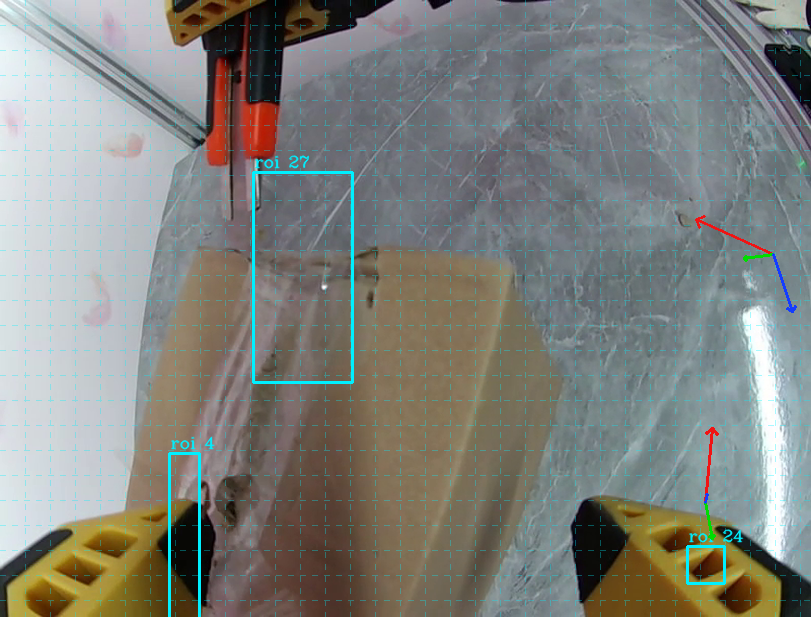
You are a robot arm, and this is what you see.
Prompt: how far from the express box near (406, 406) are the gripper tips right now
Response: 30 millimeters

